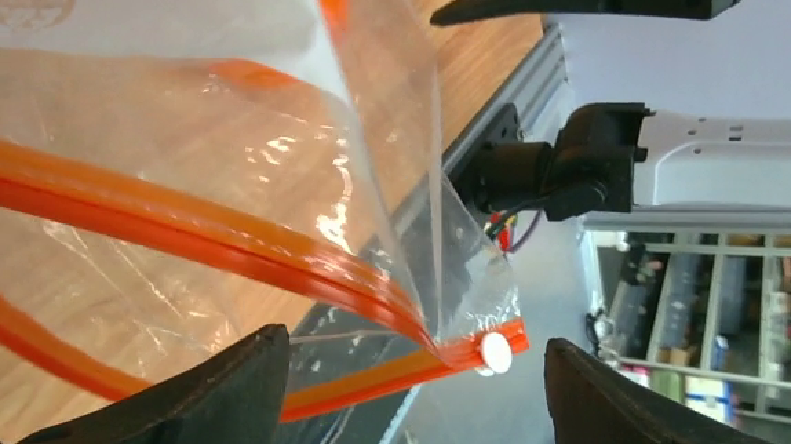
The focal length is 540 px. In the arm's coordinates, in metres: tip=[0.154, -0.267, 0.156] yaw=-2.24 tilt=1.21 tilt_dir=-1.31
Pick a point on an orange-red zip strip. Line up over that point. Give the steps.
Orange-red zip strip: at (215, 233)
Where the gripper would land: (119, 304)
Error right in the picture ≈ -0.064 m, ignoring height (the point only appears right of the landing spot because of the viewpoint)
Error up in the picture ≈ 0.026 m
Picture right, in the arm's axes = (cos(yaw), sin(yaw)) = (cos(-2.24), sin(-2.24)) = (-0.620, -0.784)
Picture up, in the arm's axes = (-sin(yaw), cos(yaw)) = (0.784, -0.620)
Move = error right * picture right + error up * picture up = -0.064 * (-0.620, -0.784) + 0.026 * (0.784, -0.620) = (0.060, 0.034) m
New position = tip + move = (0.154, -0.267) + (0.060, 0.034) = (0.214, -0.233) m
Distance to move = sqrt(0.060^2 + 0.034^2) = 0.069 m
Lined up before moving (within 0.02 m)? 0.069 >= 0.02, so no
